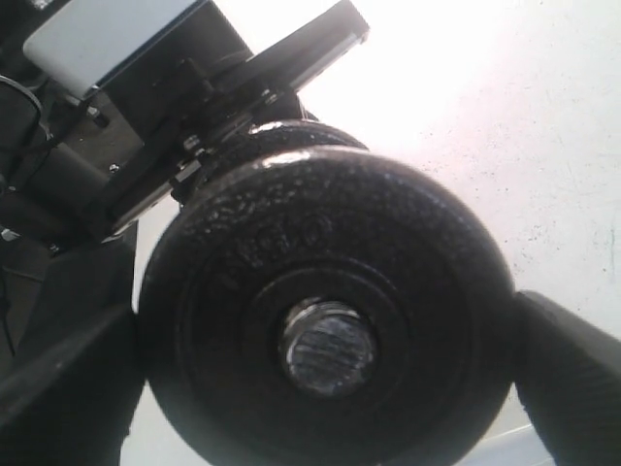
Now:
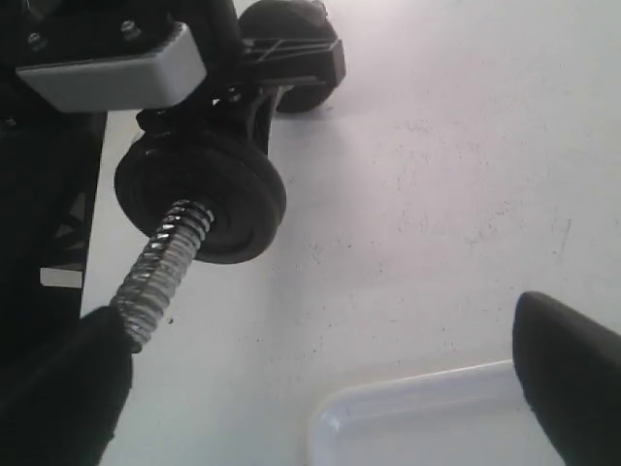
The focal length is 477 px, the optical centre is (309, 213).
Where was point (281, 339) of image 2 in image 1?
hidden
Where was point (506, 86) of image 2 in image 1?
[516, 117]
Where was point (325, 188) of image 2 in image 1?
hidden
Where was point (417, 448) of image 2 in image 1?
out of view
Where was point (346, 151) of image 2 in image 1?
hidden
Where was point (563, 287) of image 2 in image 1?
out of view
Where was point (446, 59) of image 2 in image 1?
[449, 106]
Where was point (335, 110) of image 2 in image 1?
hidden
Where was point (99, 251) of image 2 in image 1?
hidden
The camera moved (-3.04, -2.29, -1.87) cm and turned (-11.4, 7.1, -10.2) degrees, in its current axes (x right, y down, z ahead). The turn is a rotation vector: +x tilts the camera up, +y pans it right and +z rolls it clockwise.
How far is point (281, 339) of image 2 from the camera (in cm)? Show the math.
Same point in image 1: hidden, so can't triangulate
Depth ~ 35.7 cm
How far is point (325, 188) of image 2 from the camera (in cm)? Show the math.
Same point in image 1: hidden, so can't triangulate
Depth ~ 41.1 cm
